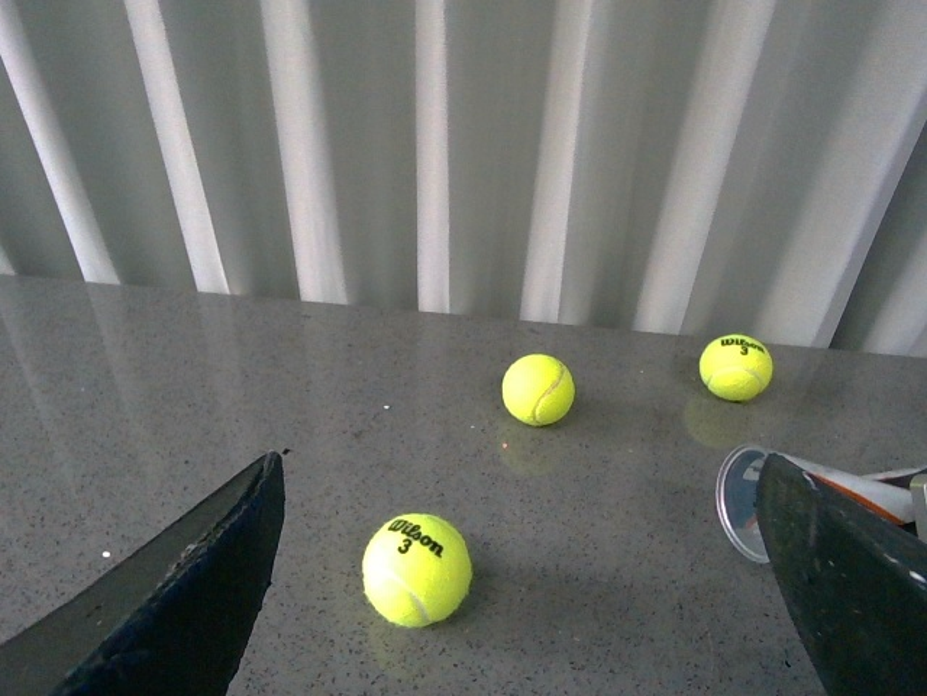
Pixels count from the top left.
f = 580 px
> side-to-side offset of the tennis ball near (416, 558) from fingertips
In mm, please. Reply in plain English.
Should be 36 mm left.
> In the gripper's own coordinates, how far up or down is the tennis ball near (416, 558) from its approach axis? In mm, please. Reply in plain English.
Move 205 mm down.
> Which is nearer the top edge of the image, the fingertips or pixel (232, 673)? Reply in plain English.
The fingertips are closer to the top edge than pixel (232, 673).
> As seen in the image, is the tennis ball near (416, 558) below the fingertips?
Yes.
